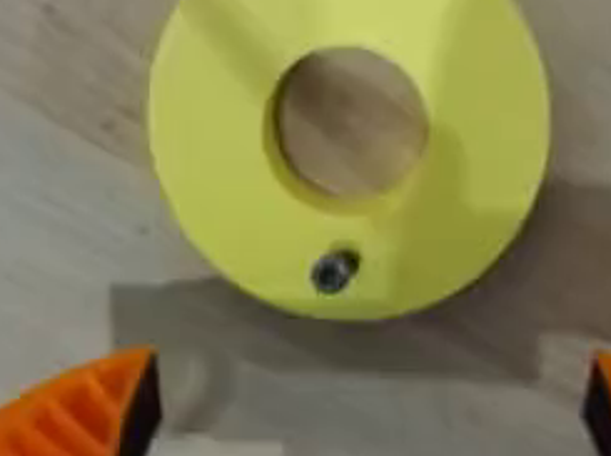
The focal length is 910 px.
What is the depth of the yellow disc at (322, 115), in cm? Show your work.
Physical size ≈ 8.8 cm
Edges: (150, 115), (547, 115)
Size in pixels = 547 − 150 = 397 px
Distance from the camera = focal length × physical size ÷ size in pixels = 910 × 8.8 ÷ 397 = 20.2 cm
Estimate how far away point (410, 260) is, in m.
0.214
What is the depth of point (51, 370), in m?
0.251
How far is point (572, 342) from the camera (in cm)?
23.5
